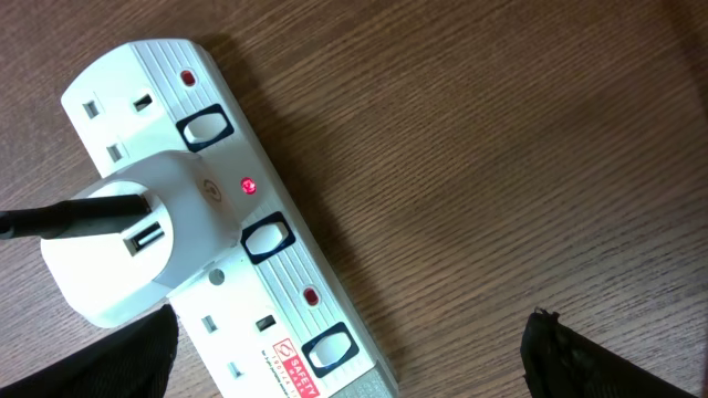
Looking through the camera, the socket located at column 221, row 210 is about 128 millimeters away.
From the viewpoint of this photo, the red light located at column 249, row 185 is 152 millimeters away.
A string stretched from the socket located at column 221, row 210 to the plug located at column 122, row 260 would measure 36 millimeters.
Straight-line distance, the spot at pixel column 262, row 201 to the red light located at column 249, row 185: 9 millimeters.
